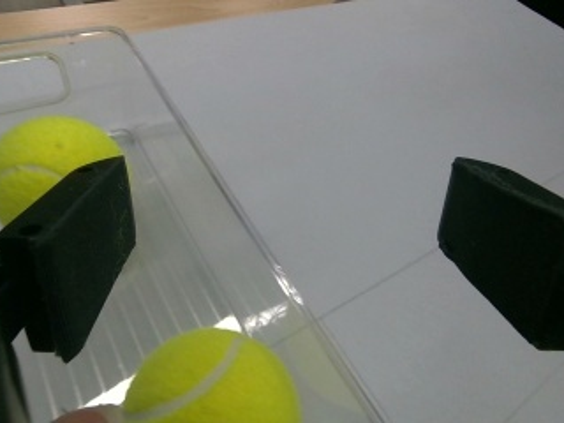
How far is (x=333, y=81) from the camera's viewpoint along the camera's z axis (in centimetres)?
35.4

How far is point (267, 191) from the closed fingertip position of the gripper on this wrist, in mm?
151

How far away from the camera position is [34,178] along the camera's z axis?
0.157 m

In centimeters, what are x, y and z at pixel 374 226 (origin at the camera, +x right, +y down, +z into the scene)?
(6.2, 1.0, 26.0)

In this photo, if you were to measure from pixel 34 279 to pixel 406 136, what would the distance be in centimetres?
31.0

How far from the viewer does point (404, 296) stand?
0.764 ft

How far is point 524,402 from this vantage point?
8.29 inches

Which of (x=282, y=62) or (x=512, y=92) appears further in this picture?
(x=512, y=92)

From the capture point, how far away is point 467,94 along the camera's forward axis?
0.390 metres

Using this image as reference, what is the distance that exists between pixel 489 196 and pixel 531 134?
0.348 meters

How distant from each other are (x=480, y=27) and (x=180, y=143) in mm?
434

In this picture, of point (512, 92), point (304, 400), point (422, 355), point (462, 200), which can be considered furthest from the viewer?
point (512, 92)

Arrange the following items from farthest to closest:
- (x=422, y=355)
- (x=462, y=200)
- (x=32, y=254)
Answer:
(x=422, y=355), (x=462, y=200), (x=32, y=254)

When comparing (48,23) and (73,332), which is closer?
(73,332)

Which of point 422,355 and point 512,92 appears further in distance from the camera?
point 512,92

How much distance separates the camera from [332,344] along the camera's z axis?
0.672 ft

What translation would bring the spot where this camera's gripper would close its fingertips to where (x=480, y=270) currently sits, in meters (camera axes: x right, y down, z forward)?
(0.046, 0.018, -0.019)

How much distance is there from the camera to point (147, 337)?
18.5cm

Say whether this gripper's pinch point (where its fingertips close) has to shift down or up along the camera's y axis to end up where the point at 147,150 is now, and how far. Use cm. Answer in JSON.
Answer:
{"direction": "up", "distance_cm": 3.7}

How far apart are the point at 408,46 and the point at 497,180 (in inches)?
15.36

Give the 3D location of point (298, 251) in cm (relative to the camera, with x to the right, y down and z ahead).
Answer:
(1.0, 2.4, 23.5)

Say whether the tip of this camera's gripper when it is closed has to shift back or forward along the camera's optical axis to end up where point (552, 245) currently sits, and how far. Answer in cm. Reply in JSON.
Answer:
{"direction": "back", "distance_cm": 3.7}

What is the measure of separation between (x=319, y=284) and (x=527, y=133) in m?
0.281

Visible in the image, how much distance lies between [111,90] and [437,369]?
29.0cm

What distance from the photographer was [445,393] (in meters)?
0.203

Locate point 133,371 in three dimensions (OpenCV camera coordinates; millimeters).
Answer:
(-70, 75, 174)

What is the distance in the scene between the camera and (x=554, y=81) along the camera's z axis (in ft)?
1.458
